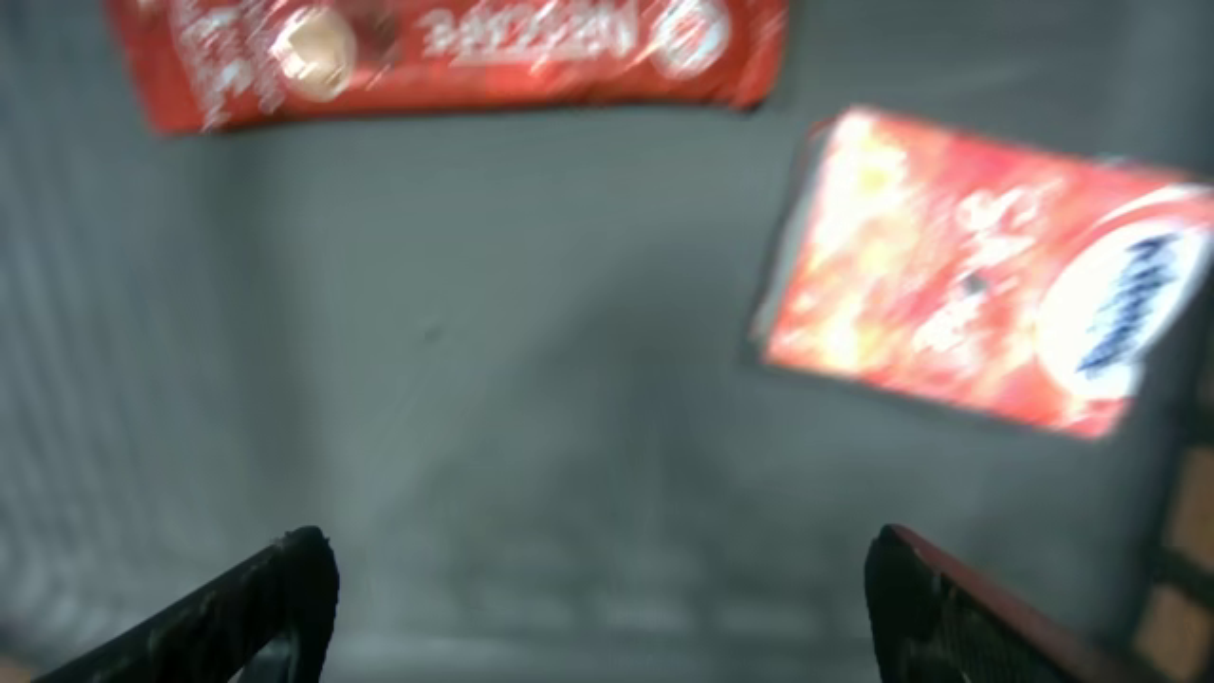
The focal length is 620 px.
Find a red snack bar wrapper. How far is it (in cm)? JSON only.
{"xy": [241, 63], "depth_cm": 15.2}
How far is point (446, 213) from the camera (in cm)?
16.0
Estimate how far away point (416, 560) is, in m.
0.187
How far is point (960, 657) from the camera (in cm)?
7.2
